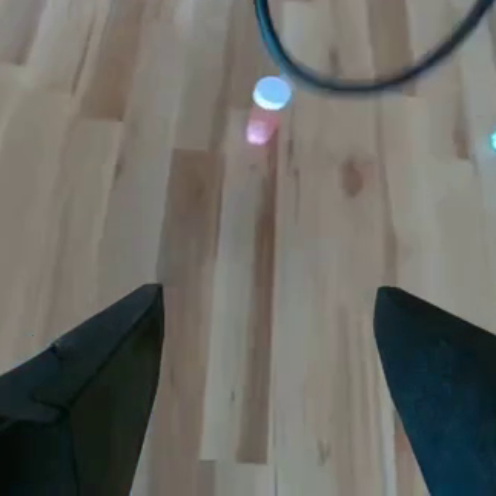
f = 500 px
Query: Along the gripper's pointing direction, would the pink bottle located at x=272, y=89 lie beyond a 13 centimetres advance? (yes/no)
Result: yes
